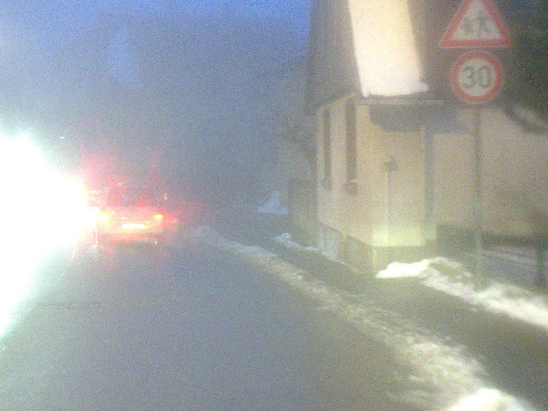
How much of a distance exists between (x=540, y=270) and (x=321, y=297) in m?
2.77

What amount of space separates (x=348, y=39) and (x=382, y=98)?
3.67 metres

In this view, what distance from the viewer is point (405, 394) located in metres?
8.42

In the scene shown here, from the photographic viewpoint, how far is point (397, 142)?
53.7ft

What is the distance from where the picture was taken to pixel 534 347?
9.79 meters

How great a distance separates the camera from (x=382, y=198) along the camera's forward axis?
53.8 ft

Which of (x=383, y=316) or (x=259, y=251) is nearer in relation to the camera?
(x=383, y=316)

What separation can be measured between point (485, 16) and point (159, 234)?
14.9 meters

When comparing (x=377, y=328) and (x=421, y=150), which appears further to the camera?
(x=421, y=150)

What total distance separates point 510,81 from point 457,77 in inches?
23.0

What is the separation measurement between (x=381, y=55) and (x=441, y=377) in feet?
28.2

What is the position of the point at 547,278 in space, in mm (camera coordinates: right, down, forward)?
(3126, 835, 13424)

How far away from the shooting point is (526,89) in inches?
513

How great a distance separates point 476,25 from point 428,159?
11.9 ft

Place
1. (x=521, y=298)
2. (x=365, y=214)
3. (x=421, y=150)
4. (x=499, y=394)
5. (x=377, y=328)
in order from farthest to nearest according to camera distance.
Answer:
(x=365, y=214) → (x=421, y=150) → (x=521, y=298) → (x=377, y=328) → (x=499, y=394)

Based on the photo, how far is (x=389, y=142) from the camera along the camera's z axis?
53.8 feet

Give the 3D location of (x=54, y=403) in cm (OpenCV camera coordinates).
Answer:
(-151, 136, 811)

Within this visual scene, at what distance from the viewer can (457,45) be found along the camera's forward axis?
13099 mm

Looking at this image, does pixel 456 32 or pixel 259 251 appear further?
pixel 259 251

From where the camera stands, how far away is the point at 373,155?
1705 cm

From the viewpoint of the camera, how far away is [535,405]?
731 cm

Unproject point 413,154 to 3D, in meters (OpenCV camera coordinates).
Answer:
(1.95, -0.71, 16.45)

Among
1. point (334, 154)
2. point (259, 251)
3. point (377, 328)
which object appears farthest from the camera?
point (259, 251)
